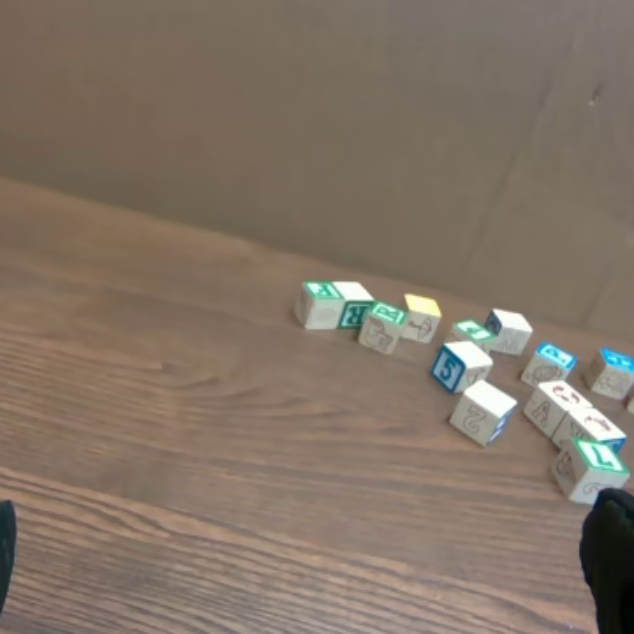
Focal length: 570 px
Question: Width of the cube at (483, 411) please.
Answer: 3.5 cm

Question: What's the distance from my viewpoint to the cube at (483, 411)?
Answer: 39.7 cm

